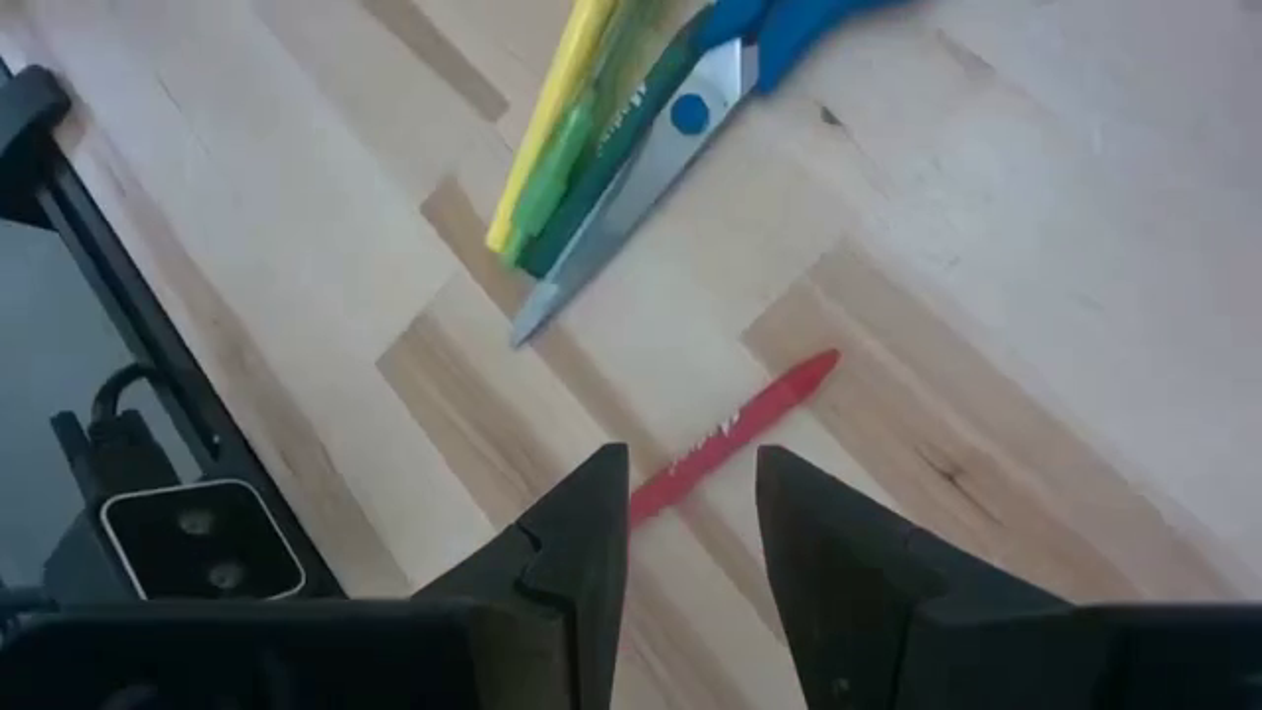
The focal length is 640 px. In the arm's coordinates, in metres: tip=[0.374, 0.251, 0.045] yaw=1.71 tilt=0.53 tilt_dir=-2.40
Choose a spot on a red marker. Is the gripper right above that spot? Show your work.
Red marker: pixel (667, 486)
Going straight down, the gripper lands at: (742, 445)
Error right in the picture ~ -0.020 m
Error up in the picture ~ -0.011 m
Picture right, in the arm's axes = (cos(yaw), sin(yaw)) = (cos(1.71), sin(1.71)) = (-0.139, 0.990)
Picture up, in the arm's axes = (-sin(yaw), cos(yaw)) = (-0.990, -0.139)
Move = error right * picture right + error up * picture up = -0.020 * (-0.139, 0.990) + (-0.011) * (-0.990, -0.139) = (0.014, -0.018) m
New position = tip + move = (0.374, 0.251) + (0.014, -0.018) = (0.388, 0.233) m
Length of the move = sqrt(0.014**2 + (-0.018)**2) = 0.023 m
Lined up (within 0.02 m)? 0.023 >= 0.02, so no
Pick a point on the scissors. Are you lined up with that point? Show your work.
Scissors: pixel (730, 58)
Going straight down, the gripper lands at: (742, 445)
Error right in the picture ~ -0.002 m
Error up in the picture ~ 0.100 m
Picture right, in the arm's axes = (cos(yaw), sin(yaw)) = (cos(1.71), sin(1.71)) = (-0.139, 0.990)
Picture up, in the arm's axes = (-sin(yaw), cos(yaw)) = (-0.990, -0.139)
Move = error right * picture right + error up * picture up = -0.002 * (-0.139, 0.990) + 0.100 * (-0.990, -0.139) = (-0.099, -0.016) m
New position = tip + move = (0.374, 0.251) + (-0.099, -0.016) = (0.275, 0.235) m
Length of the move = sqrt((-0.099)**2 + (-0.016)**2) = 0.100 m
Lined up (within 0.02 m)? 0.100 >= 0.02, so no
